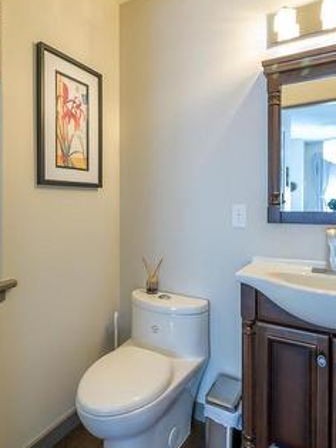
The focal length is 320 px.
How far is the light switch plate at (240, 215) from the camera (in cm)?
172.2
